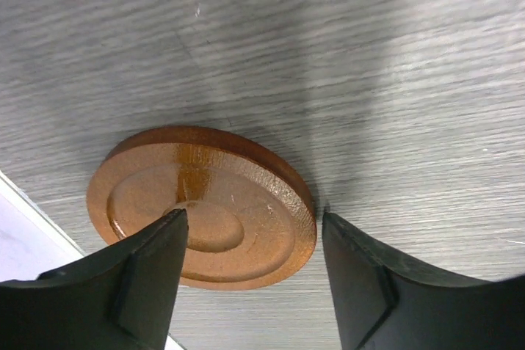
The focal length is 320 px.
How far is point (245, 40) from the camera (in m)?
0.100
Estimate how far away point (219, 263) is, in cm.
17.4
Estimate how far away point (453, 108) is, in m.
0.109
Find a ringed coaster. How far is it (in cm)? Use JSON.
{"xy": [197, 169], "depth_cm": 12.8}
